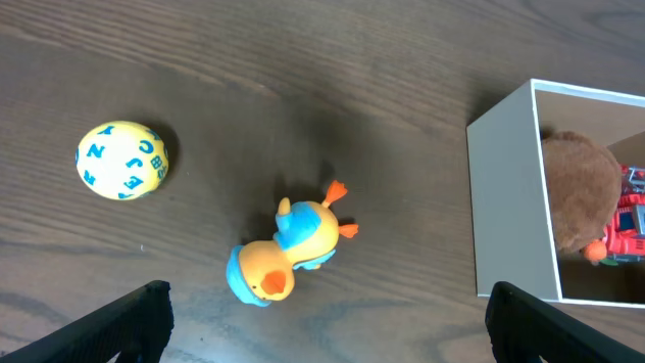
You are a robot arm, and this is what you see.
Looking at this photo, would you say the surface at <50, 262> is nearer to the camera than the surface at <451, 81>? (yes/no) Yes.
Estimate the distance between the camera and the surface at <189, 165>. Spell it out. Thirty-two centimetres.
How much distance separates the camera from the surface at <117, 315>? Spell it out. Seven centimetres.
